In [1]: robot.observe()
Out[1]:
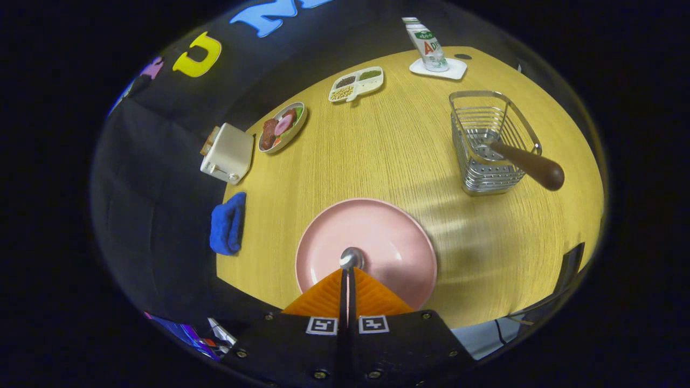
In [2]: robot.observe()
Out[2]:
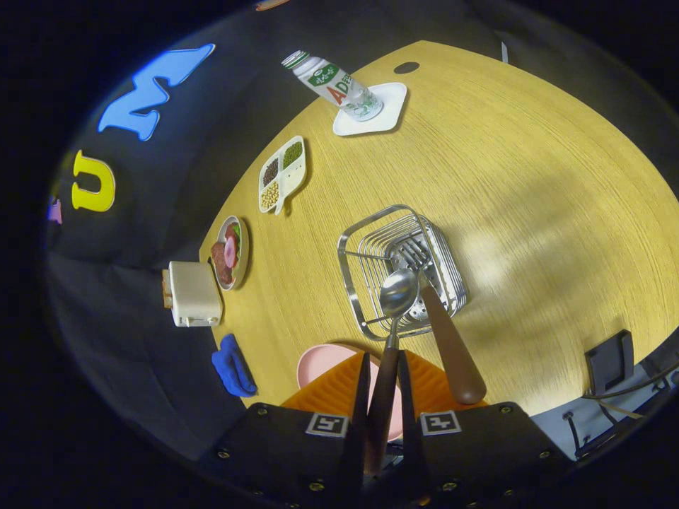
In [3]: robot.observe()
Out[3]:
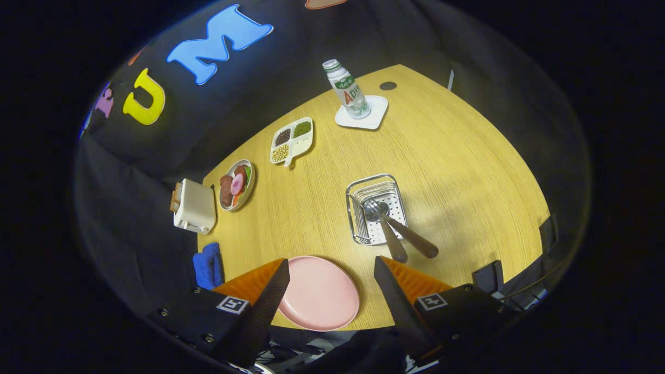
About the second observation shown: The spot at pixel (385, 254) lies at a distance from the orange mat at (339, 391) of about 7.1 inches.
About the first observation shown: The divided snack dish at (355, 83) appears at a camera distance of 14.5 inches.
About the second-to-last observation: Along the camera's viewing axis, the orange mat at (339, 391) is 3.7 inches out.
